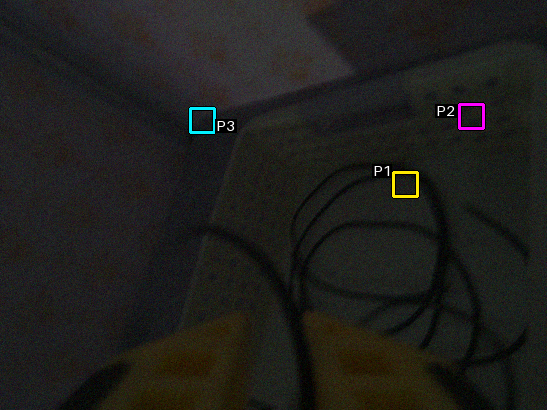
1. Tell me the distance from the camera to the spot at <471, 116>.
19.2 cm.
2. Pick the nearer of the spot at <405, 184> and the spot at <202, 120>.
The spot at <405, 184>.
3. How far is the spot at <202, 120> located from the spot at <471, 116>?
42.3 cm.
